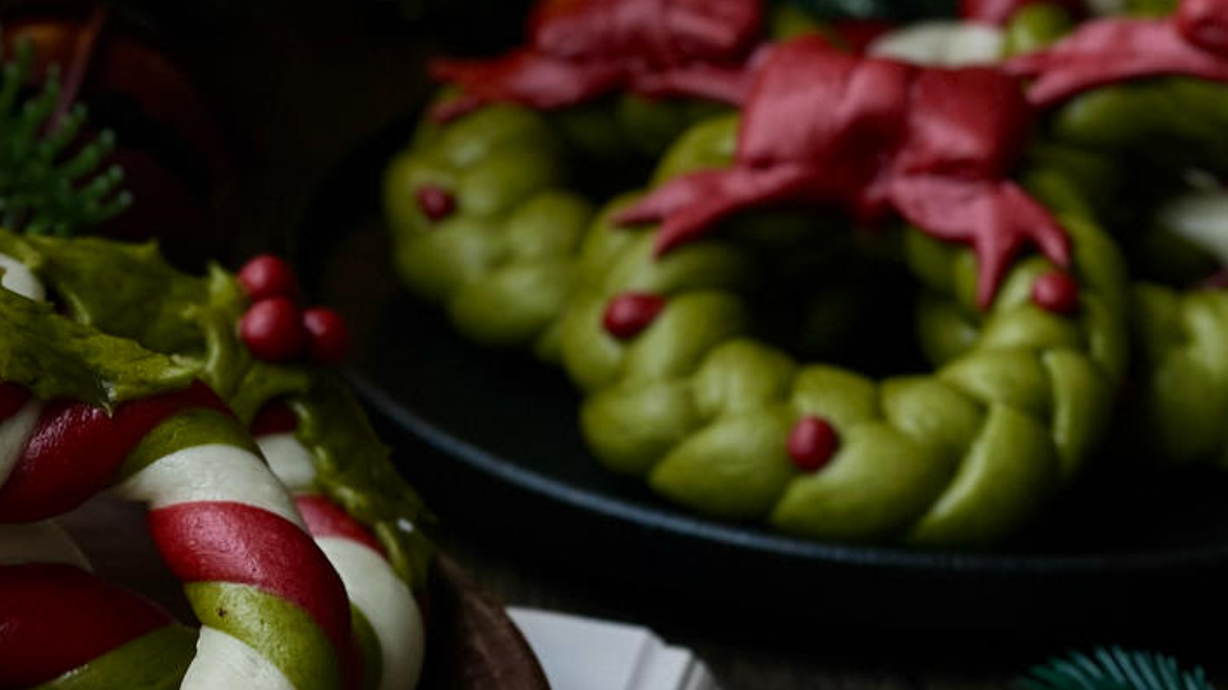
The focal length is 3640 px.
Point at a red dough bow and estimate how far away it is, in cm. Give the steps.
Position in the image: (875, 157)
Edges: (626, 206), (1013, 163)
Size in the image = √((1013 - 626)² + (206 - 163)²) = 389 px
Actual size ≈ 8.7 cm
Distance = focal length · actual size / size in the image = 3640 · 8.7 / 389 = 81.4 cm
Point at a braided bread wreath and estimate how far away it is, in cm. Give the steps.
Position in the image: (806, 287)
Edges: (561, 330), (1123, 290)
Size in the image = √((1123 - 561)² + (330 - 290)²) = 563 px
Actual size ≈ 12.3 cm
Distance = focal length · actual size / size in the image = 3640 · 12.3 / 563 = 79.5 cm
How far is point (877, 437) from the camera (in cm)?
76.2
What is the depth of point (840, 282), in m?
0.842
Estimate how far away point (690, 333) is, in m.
0.793
